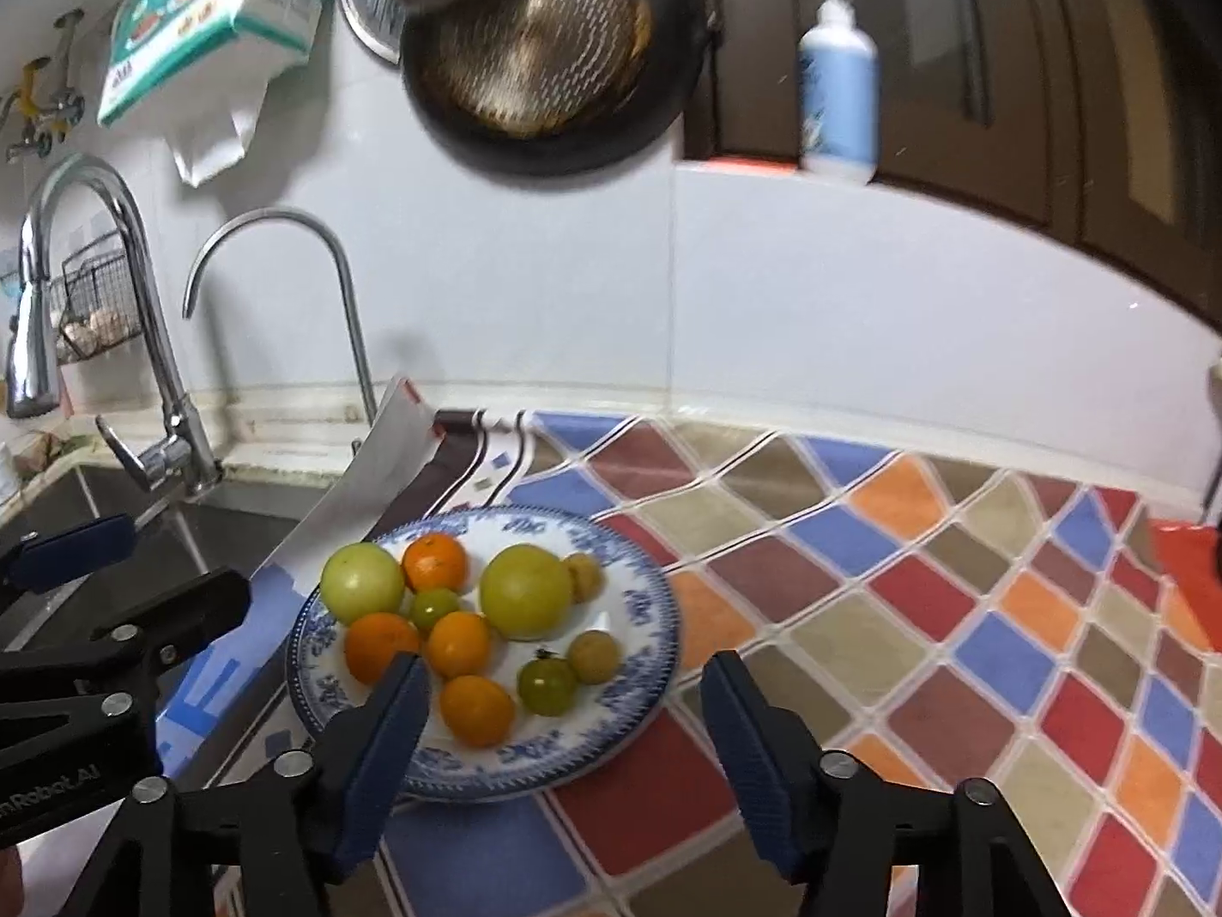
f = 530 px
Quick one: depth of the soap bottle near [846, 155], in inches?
It's 11.2 in away.
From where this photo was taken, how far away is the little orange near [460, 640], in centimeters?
It's 25.2 cm away.
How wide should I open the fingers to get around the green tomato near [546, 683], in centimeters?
Just about 2.7 cm.
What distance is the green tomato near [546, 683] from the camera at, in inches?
Its depth is about 9.3 in.
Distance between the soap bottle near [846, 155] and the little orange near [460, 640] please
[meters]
Best guess: 0.422 m.
